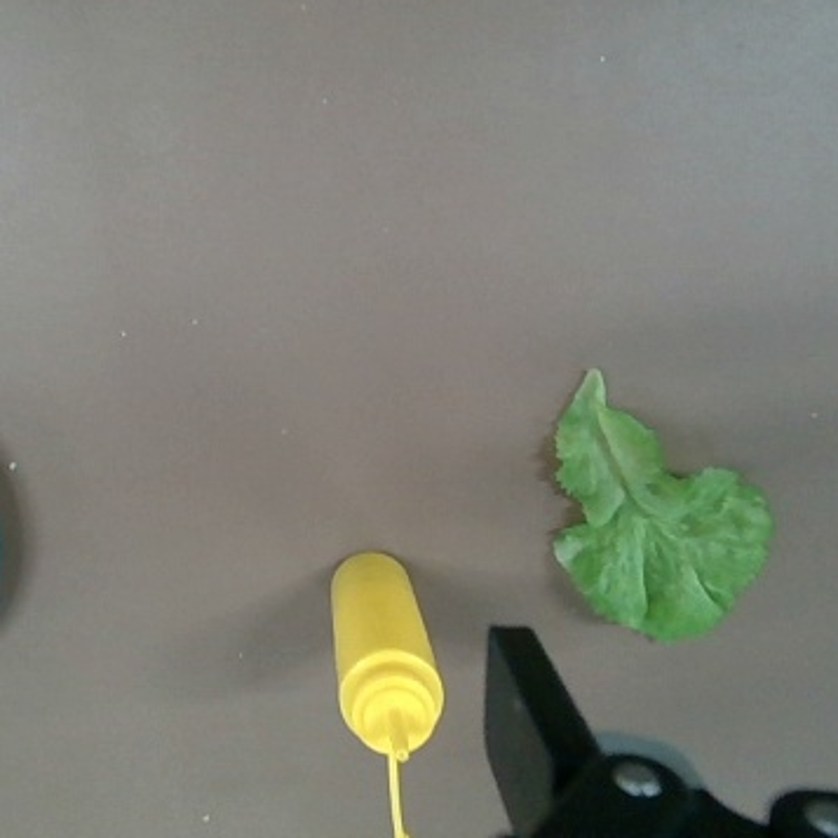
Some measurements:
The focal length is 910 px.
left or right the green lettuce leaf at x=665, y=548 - right
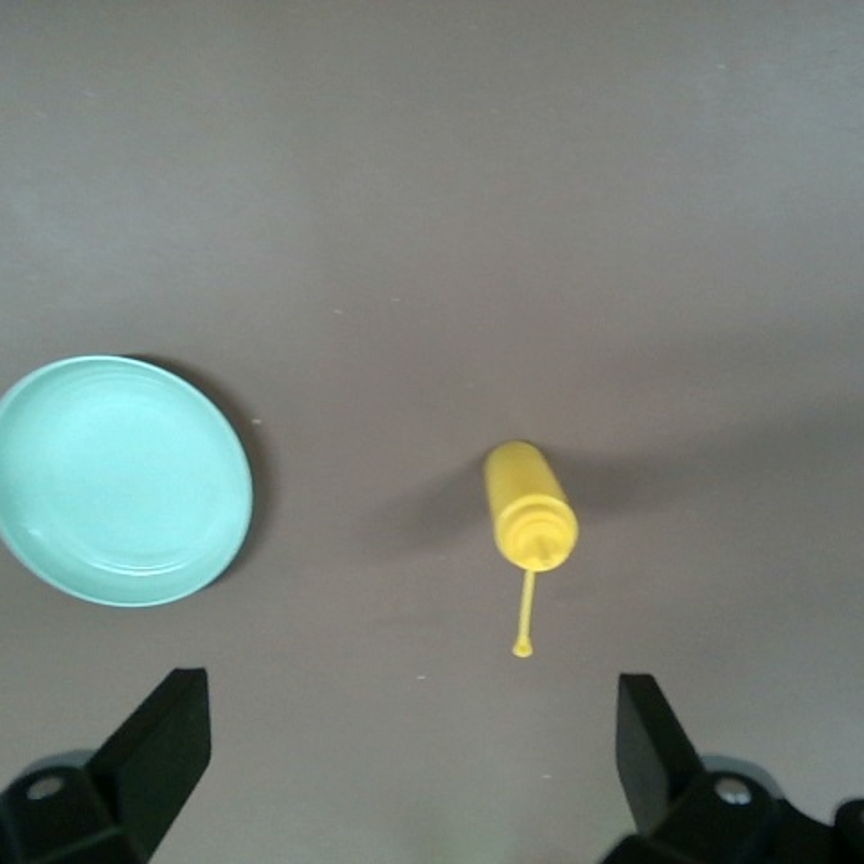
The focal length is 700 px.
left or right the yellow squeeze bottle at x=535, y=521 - right
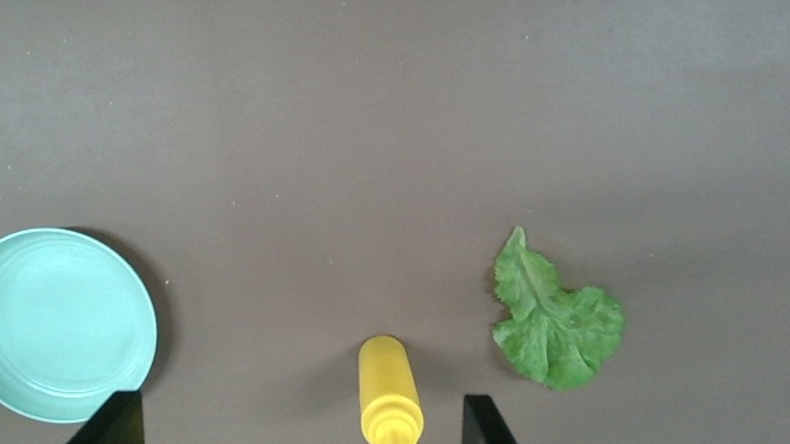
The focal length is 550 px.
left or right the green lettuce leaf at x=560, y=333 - right
